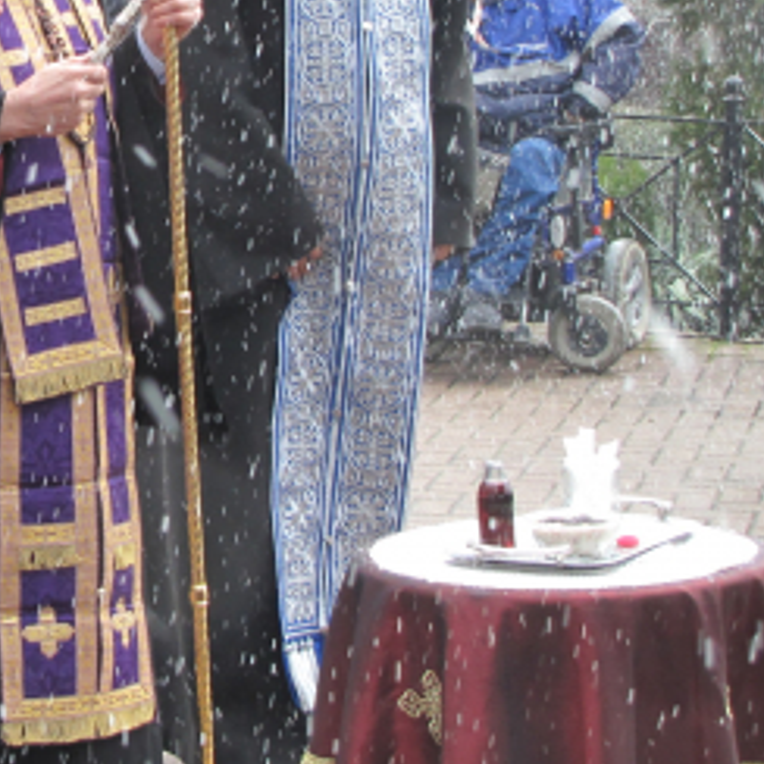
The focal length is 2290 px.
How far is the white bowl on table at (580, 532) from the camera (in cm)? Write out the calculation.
Edge pixels: (532, 528), (615, 536)
Real span ≈ 13.6 cm
Span in pixels = √((615 − 532)² + (536 − 528)²) = 83 px
Distance from the camera = focal length × real span ÷ span in pixels = 2290 × 13.6 ÷ 83 = 375.2 cm
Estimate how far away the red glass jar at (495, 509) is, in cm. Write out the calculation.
Edge pixels: (494, 461), (496, 546)
Real span ≈ 14.4 cm
Span in pixels = √((496 − 494)² + (546 − 461)²) = 85 px
Distance from the camera = focal length × real span ÷ span in pixels = 2290 × 14.4 ÷ 85 = 388.0 cm
